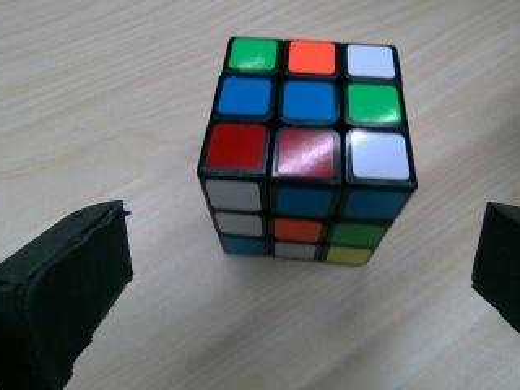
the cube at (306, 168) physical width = 5.5 cm
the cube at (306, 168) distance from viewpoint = 9.1 cm
